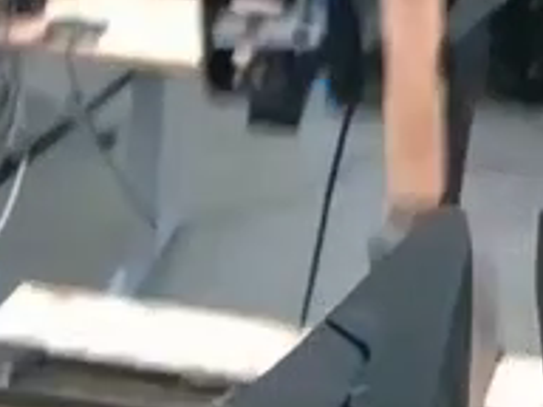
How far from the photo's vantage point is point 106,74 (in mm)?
3844

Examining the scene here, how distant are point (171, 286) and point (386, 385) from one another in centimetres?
266.7

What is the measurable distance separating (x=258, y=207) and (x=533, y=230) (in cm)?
96.3

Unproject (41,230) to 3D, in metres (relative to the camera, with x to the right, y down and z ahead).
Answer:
(-0.685, 0.071, 2.973)

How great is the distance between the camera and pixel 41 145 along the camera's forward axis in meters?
3.56

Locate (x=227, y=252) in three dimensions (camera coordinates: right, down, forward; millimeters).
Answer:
(-122, 145, 2921)

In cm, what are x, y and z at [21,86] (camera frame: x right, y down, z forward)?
(-87.5, -42.9, 342.4)

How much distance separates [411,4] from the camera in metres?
0.25

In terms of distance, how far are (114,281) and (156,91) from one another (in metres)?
0.55

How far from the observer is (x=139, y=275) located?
2.71m

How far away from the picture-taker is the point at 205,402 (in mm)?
833

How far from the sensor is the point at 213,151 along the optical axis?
3.65m

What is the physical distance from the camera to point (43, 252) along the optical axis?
112.15 inches

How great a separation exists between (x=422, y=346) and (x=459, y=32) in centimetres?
20.9

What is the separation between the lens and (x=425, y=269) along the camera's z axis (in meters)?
0.09

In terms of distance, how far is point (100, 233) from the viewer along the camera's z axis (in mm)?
2994
